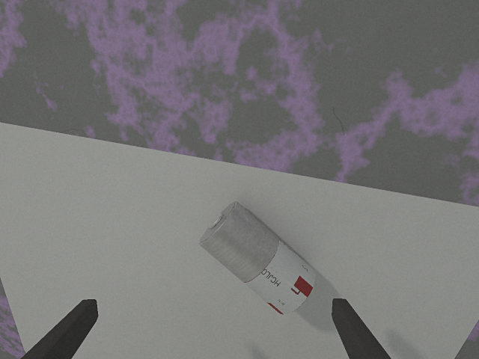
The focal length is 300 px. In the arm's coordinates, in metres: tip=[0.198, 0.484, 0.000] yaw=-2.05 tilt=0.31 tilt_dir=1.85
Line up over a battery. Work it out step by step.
Battery: pixel (259, 259)
Spot straight below the gripper: (229, 268)
Offset right in the picture ~ 0.013 m
Offset up in the picture ~ 0.007 m
Picture right, in the arm's axes = (cos(yaw), sin(yaw)) = (cos(-2.05), sin(-2.05)) = (-0.461, -0.887)
Picture up, in the arm's axes = (-sin(yaw), cos(yaw)) = (0.887, -0.461)
Move = offset right * picture right + offset up * picture up = 0.013 * (-0.461, -0.887) + 0.007 * (0.887, -0.461) = (0.000, -0.015) m
Target = tip + move = (0.198, 0.484) + (0.000, -0.015) = (0.198, 0.469) m
Distance to move = sqrt(0.000**2 + (-0.015)**2) = 0.015 m
Lined up already (within 0.02 m)? 0.015 < 0.02, so yes
